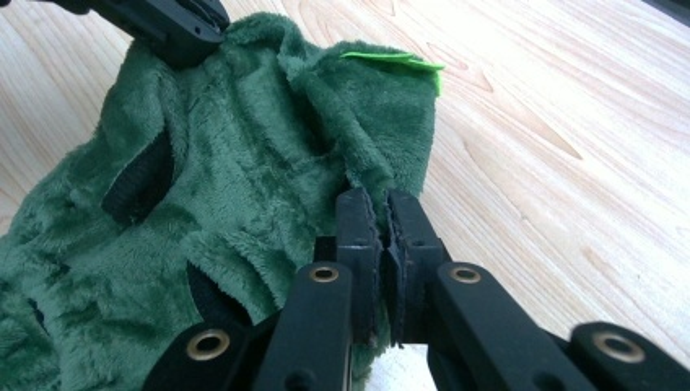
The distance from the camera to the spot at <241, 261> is 0.107 meters.
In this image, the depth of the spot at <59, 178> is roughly 0.141 meters.
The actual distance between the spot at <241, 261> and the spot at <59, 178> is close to 0.094 meters.
